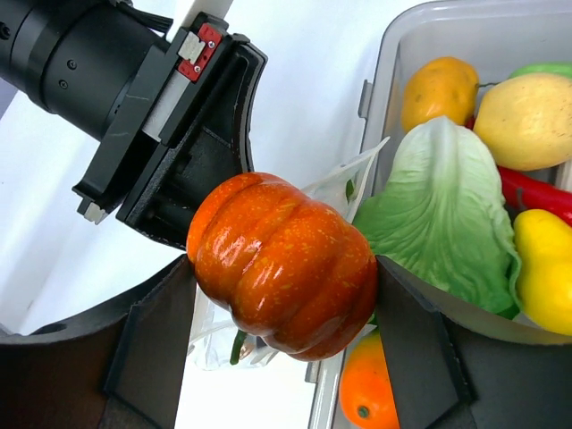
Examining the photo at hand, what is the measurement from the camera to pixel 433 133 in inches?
10.73

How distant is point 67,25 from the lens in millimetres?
135

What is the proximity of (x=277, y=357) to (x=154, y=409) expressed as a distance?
0.881 feet

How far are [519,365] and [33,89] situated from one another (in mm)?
187

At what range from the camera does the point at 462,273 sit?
0.226 meters

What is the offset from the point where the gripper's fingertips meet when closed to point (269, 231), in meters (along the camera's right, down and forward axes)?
(-0.005, -0.015, -0.033)

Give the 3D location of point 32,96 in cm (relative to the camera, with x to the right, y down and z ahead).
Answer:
(-11.1, -5.3, 14.9)

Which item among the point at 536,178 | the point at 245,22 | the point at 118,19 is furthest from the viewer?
the point at 245,22

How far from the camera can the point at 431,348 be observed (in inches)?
3.44

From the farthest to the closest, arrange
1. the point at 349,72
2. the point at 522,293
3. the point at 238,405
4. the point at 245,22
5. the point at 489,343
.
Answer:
the point at 245,22, the point at 349,72, the point at 238,405, the point at 522,293, the point at 489,343

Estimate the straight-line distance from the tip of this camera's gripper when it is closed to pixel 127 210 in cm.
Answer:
8.0

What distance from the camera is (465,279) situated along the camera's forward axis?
22.5cm

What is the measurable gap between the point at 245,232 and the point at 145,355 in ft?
0.152

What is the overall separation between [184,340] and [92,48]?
0.119 meters

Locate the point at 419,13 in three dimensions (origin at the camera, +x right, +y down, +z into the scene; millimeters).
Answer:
(114, -180, 305)

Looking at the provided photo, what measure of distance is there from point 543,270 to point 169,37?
0.247 metres

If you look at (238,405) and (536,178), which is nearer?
(536,178)

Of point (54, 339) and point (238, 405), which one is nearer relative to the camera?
point (54, 339)

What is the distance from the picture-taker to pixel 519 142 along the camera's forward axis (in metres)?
0.259

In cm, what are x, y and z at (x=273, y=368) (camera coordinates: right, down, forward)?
(-1.7, 15.0, 34.8)

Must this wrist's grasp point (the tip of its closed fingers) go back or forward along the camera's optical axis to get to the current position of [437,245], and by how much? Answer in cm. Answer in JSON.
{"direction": "forward", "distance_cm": 8.4}

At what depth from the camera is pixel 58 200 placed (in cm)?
50.5

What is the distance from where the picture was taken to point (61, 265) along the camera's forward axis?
471 millimetres

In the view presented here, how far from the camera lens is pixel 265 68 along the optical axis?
0.455 m

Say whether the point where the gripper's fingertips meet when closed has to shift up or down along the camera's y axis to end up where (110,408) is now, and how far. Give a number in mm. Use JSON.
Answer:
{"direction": "down", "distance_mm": 21}

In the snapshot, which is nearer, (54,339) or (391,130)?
(54,339)

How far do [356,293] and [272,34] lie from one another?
44.2cm
